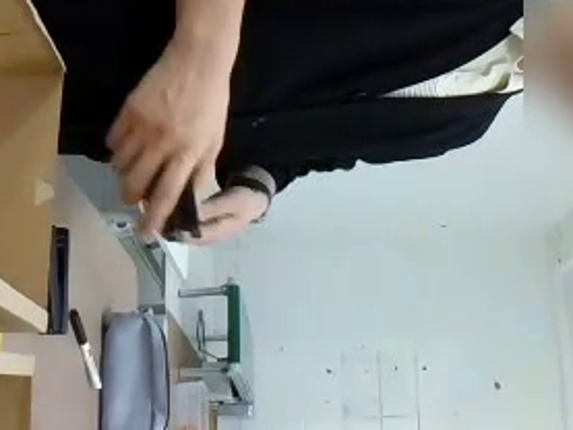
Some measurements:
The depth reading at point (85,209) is 0.97 metres.
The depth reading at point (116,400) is 1.04 metres.
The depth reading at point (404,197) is 4.13 metres.
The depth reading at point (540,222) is 4.15 metres.
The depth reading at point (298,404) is 3.99 metres.
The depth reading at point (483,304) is 4.09 metres.
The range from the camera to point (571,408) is 3.73 metres.
